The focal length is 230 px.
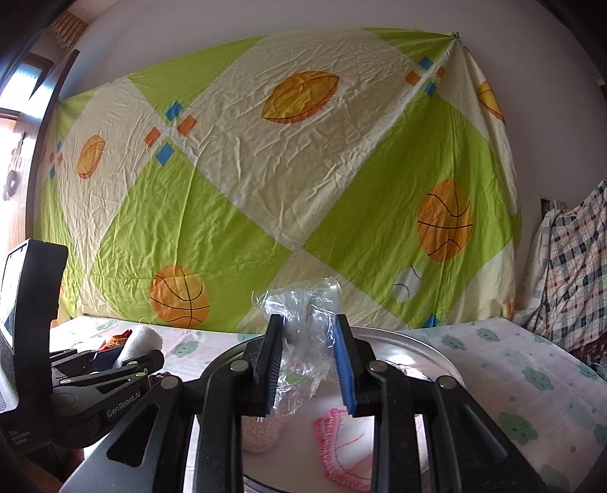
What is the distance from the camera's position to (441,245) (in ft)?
1.324

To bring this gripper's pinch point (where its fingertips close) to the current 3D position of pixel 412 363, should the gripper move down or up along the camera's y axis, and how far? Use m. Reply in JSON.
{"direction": "down", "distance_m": 0.101}

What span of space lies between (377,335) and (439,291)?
0.686ft

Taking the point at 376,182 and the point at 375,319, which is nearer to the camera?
the point at 376,182

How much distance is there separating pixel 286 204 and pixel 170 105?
356 mm

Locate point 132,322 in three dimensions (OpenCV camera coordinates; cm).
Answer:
(-44.5, 15.6, 46.3)

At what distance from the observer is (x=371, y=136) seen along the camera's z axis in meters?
0.369

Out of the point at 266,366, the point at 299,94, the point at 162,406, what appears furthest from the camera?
the point at 299,94

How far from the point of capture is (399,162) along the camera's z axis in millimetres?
388

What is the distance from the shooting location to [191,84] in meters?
0.350

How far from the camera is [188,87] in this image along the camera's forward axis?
0.351 metres

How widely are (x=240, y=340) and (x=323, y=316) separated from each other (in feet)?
1.169

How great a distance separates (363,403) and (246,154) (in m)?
0.410

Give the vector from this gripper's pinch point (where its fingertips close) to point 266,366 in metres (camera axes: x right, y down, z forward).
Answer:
(-0.016, 0.002, -0.050)

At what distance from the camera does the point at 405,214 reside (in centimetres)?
41.0

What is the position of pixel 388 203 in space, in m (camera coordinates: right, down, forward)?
(0.154, -0.109, 0.410)

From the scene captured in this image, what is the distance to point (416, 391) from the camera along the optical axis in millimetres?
65

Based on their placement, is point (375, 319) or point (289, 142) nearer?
point (289, 142)

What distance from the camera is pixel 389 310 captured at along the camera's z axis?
17.05 inches

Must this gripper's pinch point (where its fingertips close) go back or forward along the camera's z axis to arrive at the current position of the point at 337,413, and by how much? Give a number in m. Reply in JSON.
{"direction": "forward", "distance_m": 0.089}

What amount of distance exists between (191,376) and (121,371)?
0.223 meters

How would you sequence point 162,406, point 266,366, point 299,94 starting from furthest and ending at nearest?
point 299,94 > point 266,366 > point 162,406

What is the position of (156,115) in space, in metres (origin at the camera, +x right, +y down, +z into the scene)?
(-0.329, -0.322, 0.360)

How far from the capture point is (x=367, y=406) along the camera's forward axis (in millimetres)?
63

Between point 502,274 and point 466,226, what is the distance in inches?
5.29

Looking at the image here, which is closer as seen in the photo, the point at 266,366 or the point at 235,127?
the point at 266,366

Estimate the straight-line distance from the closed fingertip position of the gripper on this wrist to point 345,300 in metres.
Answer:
0.324
